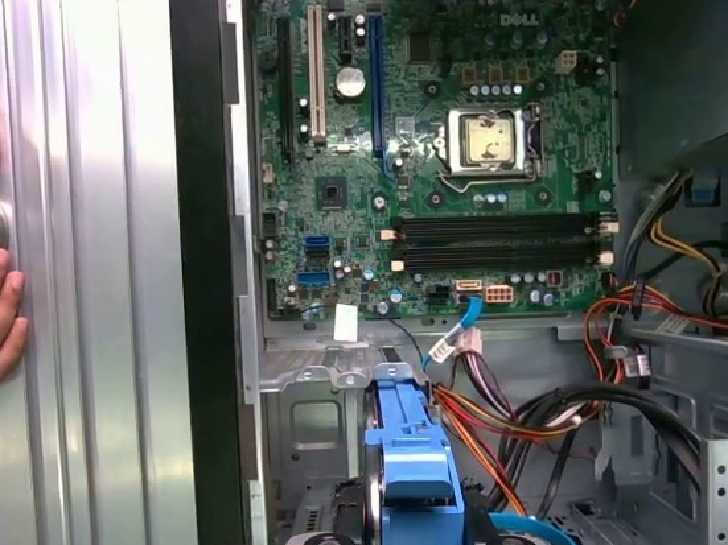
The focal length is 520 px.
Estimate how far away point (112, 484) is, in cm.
38.6
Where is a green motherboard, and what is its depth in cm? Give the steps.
Position in the image: (436, 135)
Edges: (260, 153), (612, 148)
Apparent size = √((612 − 260)² + (153 − 148)²) = 352 px
Real size ≈ 24.7 cm
Distance from the camera = focal length × real size ÷ apparent size = 520 × 24.7 ÷ 352 = 36.5 cm
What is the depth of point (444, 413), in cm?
33.6
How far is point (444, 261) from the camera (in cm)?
36.2
